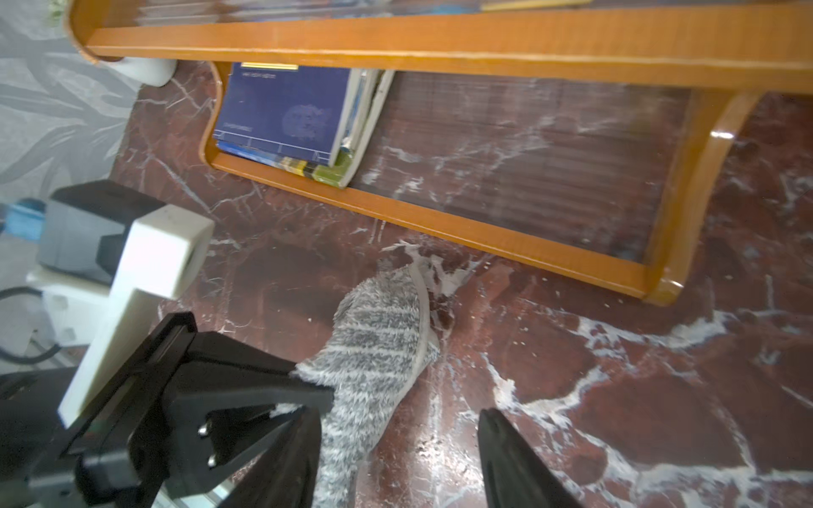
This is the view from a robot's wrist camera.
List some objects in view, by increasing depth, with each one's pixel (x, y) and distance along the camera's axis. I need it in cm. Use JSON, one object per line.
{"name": "wooden shelf", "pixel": [448, 49], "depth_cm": 11.5}
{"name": "wooden shelf", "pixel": [716, 117], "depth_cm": 16.8}
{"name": "dark blue book", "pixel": [302, 112], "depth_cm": 29.9}

